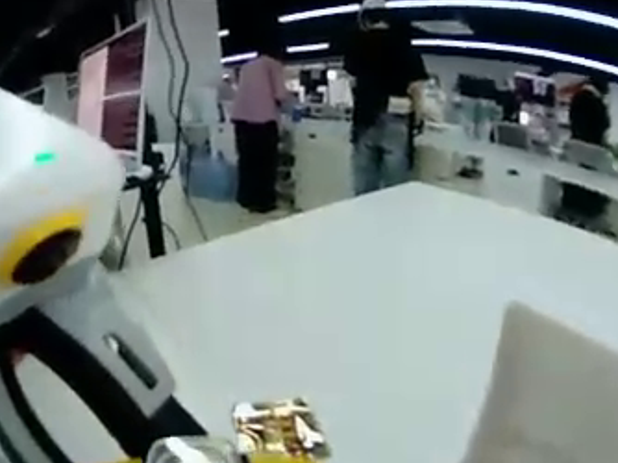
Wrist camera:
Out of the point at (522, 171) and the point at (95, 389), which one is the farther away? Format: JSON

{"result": "point at (522, 171)"}

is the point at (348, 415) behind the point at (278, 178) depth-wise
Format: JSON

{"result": false}

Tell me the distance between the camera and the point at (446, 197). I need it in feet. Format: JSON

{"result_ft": 3.3}

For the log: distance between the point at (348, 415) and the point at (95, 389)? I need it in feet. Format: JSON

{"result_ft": 0.7}

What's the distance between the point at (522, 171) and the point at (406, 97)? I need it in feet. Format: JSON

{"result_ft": 2.6}

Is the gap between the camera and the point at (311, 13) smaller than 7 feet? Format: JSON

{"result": false}

